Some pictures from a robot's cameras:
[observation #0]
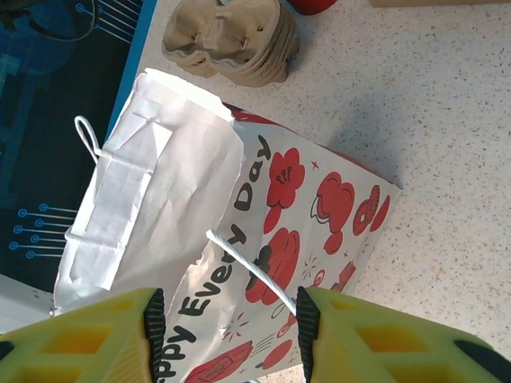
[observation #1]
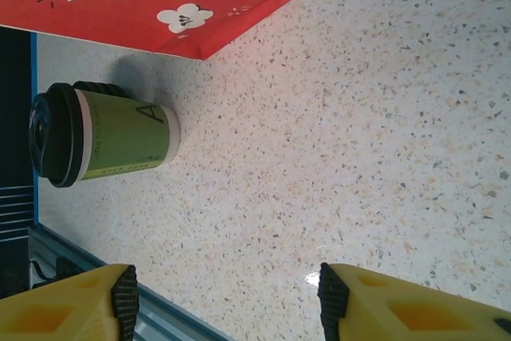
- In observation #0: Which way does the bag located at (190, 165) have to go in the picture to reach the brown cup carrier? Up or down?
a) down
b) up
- b) up
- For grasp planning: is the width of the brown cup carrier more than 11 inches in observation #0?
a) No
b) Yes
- a) No
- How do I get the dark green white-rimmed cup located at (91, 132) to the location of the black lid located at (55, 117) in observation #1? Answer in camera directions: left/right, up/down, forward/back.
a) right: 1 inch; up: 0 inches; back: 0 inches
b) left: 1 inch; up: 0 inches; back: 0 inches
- b) left: 1 inch; up: 0 inches; back: 0 inches
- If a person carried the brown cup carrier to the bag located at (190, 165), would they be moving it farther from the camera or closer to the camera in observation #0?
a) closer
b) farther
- a) closer
